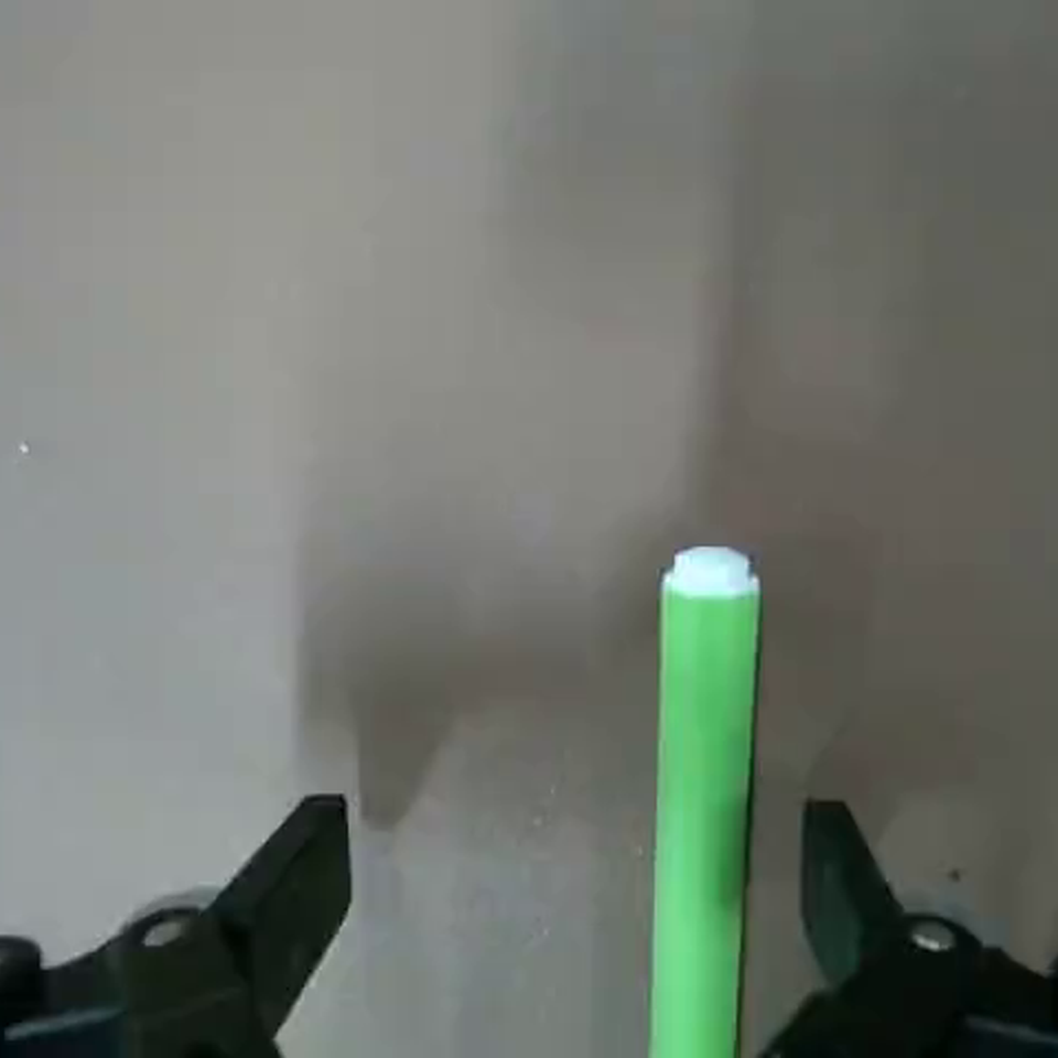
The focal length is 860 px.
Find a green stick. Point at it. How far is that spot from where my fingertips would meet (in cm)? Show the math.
Where the fingertips would meet: pixel (580, 818), depth ~ 15.6 cm
Green stick: pixel (706, 796), depth ~ 14.6 cm
Ahead = object depth - fingertip depth = 14.6 - 15.6 = -1.0 cm
Right of the fingertips ~ 2.2 cm
Down from the fingertips ~ -0.7 cm
Distance = sqrt(ahead**2 + right**2 + down**2) = sqrt((-1.0)**2 + 2.2**2 + (-0.7)**2) = 2.5 cm
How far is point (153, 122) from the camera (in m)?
0.14
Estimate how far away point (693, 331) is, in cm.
13.7
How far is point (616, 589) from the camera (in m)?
0.14
